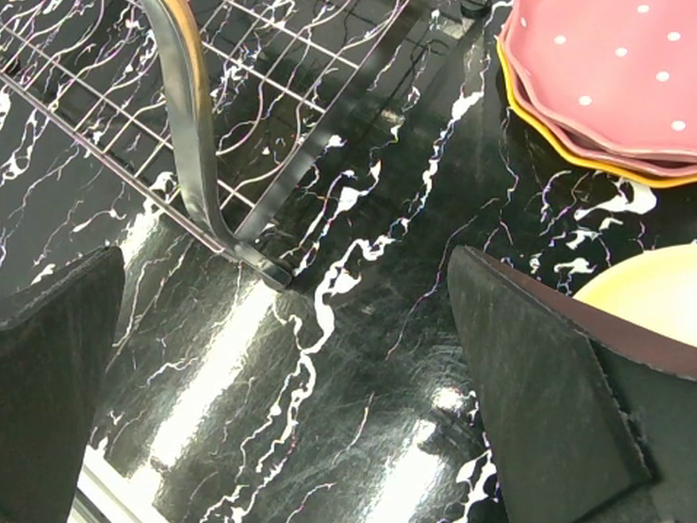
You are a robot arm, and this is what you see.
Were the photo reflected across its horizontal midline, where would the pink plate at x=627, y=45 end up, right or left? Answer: right
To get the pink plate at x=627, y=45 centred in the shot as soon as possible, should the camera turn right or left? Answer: right
